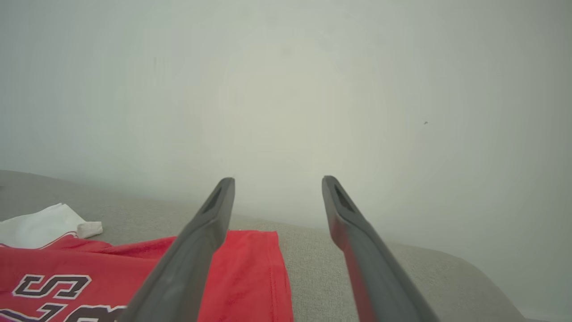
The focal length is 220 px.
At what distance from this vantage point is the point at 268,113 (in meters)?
0.46

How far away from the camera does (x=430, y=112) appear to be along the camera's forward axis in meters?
0.42

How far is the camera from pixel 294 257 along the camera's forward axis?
318mm

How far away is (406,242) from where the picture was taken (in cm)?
52.3

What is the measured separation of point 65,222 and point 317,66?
475 mm

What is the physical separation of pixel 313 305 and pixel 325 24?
1.483 feet

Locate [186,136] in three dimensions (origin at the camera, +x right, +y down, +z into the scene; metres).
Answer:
(-0.235, -0.096, 0.504)

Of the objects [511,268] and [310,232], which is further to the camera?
[511,268]

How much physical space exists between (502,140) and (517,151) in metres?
0.04

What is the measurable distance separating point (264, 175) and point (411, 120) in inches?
12.98

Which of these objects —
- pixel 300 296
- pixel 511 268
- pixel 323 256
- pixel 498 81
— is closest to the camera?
pixel 300 296

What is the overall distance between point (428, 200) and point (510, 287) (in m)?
0.35

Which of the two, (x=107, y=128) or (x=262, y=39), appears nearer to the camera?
(x=262, y=39)

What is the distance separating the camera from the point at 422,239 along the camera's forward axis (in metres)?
0.52

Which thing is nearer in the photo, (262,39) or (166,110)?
(262,39)

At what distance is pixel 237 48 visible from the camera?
0.42m

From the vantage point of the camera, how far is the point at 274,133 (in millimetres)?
474

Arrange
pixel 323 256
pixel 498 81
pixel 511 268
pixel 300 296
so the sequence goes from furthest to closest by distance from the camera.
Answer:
pixel 511 268 → pixel 498 81 → pixel 323 256 → pixel 300 296

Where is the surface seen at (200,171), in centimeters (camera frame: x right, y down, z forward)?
(-21.2, -1.5, 53.2)

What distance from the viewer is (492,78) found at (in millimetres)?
382

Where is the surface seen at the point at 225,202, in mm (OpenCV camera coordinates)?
(-27, 11, 96)

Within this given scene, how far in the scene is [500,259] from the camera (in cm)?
50.3

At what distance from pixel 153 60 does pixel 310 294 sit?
1.759 ft
